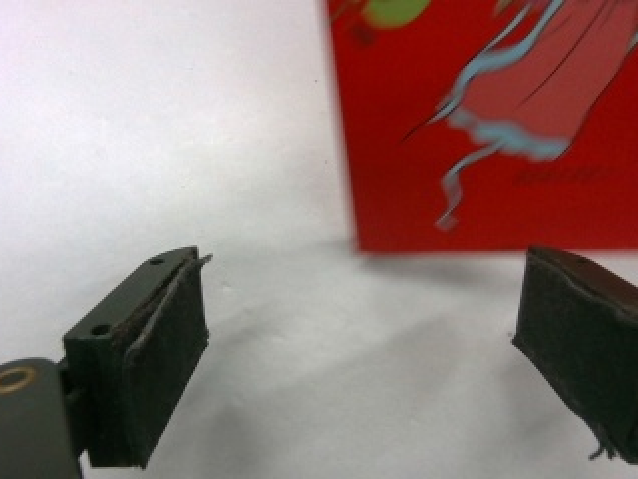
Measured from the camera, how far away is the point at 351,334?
119 mm

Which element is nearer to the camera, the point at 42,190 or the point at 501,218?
the point at 501,218

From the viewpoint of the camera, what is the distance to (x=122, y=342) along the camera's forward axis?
2.43 inches

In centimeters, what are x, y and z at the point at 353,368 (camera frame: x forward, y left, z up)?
(11.4, -0.9, -3.4)

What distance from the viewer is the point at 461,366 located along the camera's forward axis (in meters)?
0.116

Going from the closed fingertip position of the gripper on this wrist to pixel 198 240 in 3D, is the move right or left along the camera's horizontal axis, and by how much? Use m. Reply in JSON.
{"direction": "left", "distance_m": 0.049}

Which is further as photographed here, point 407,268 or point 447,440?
point 407,268

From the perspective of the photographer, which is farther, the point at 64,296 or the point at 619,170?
the point at 64,296

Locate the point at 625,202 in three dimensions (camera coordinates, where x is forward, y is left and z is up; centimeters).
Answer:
(10.3, -7.5, 0.9)

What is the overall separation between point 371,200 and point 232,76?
0.088 m

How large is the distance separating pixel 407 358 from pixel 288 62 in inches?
4.84

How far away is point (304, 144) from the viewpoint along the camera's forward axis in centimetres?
15.2

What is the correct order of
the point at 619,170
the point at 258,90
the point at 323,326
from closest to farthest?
the point at 619,170 < the point at 323,326 < the point at 258,90

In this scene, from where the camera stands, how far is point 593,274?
0.249 ft

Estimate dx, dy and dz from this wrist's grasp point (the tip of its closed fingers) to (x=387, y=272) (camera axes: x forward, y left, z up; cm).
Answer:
(1.6, -0.8, -0.2)

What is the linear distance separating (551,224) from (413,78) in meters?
0.053

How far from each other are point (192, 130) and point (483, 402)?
4.96 inches

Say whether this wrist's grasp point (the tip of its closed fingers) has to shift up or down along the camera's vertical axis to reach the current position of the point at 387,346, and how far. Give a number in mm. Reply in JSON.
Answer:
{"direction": "down", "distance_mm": 22}

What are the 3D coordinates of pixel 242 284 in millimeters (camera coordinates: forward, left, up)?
(125, 22, -13)

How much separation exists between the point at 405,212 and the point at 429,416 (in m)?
0.053

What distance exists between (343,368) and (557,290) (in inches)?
2.26

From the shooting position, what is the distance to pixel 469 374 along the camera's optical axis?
0.115m

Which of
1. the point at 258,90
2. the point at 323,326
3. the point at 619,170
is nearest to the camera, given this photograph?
the point at 619,170

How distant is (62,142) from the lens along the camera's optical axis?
0.147 metres

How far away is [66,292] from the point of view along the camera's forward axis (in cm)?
12.1

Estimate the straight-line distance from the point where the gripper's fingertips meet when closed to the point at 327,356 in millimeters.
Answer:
26

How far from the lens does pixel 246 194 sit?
14.0 cm
